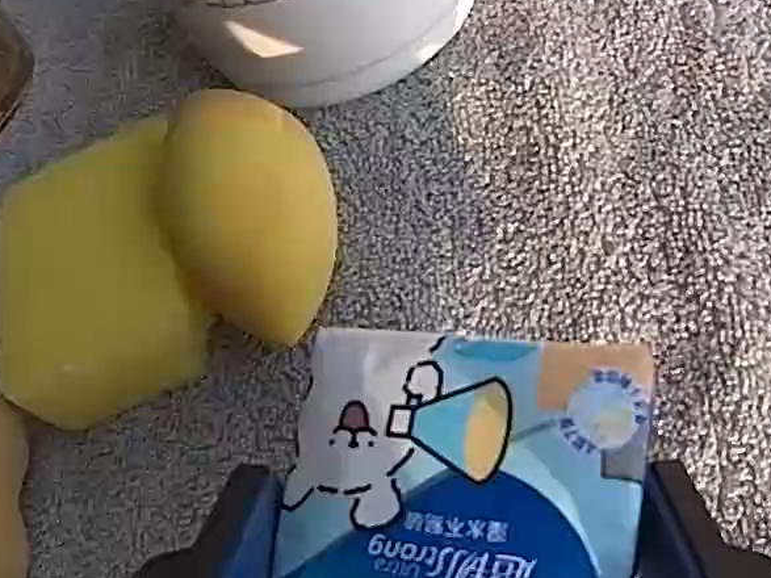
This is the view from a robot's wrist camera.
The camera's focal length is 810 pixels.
If you numbered the square yellow sponge at (93,285) and the oval yellow sponge at (251,213) from right to left, which would get number 1: the oval yellow sponge at (251,213) or the square yellow sponge at (93,285)? Answer in JSON. -> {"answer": "the oval yellow sponge"}
If the oval yellow sponge at (251,213)'s image x-coordinate (increasing rightward) were mistakenly reported using the square yellow sponge at (93,285)'s, would the value be too small or too large? Answer in JSON. -> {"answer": "too small"}
